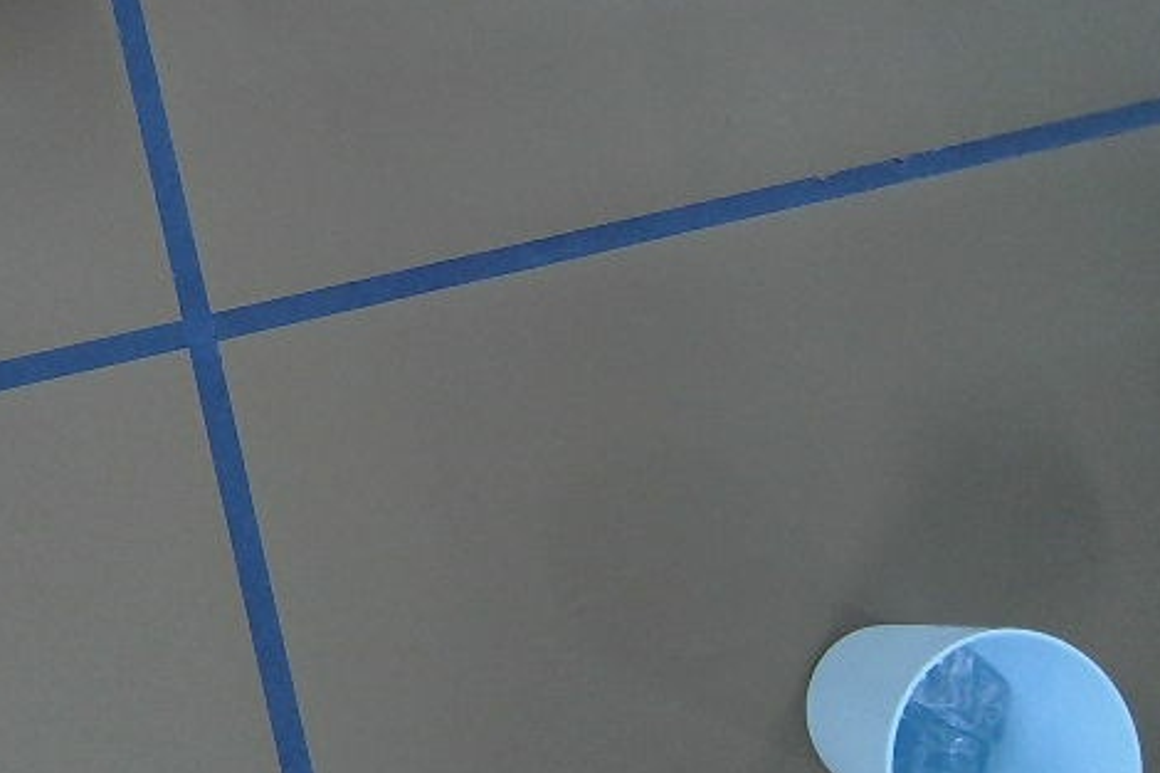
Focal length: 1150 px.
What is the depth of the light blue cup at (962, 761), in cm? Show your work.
Real size: about 9.1 cm
Edges: (825, 761), (1141, 761)
Apparent size = 1141 - 825 = 316 px
Distance from the camera = focal length * real size / apparent size = 1150 * 9.1 / 316 = 33.1 cm
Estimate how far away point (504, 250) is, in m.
0.414
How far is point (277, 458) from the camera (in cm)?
39.8
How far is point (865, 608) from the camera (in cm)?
41.1
